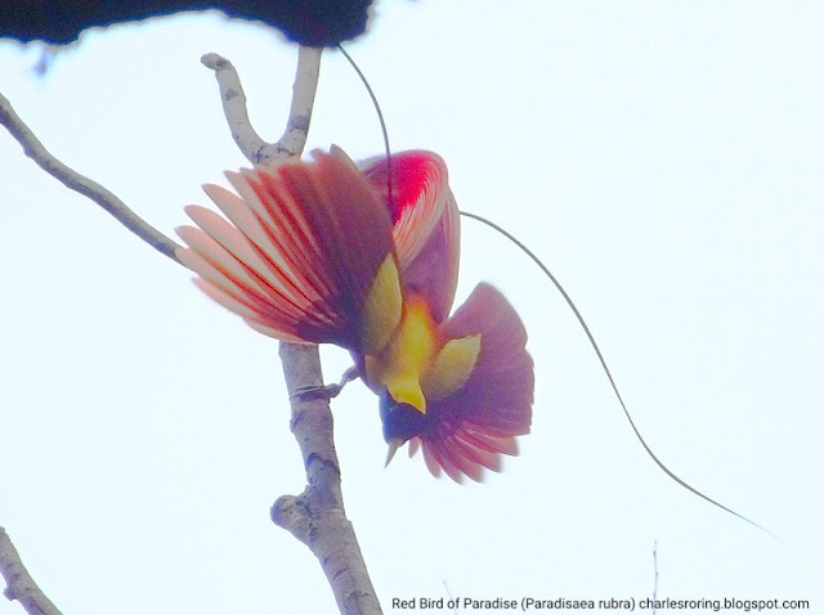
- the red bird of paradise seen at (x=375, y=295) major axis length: 0.320 m
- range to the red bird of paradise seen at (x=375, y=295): 1.181 m
